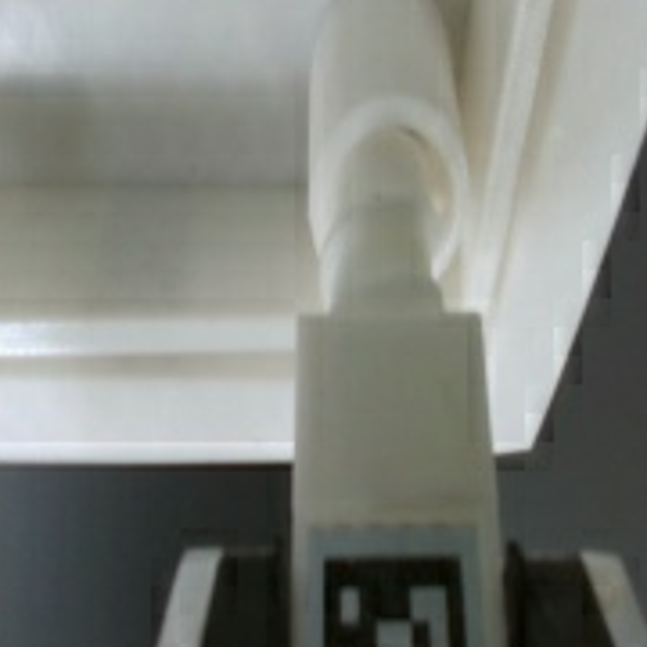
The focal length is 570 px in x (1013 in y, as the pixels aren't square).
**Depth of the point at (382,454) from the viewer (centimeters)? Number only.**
7.6

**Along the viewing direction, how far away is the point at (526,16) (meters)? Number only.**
0.099

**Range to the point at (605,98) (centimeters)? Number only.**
10.4

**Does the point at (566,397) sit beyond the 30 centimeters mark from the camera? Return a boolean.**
False

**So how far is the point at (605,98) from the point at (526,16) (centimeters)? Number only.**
1.9

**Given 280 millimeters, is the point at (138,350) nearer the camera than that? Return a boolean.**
True

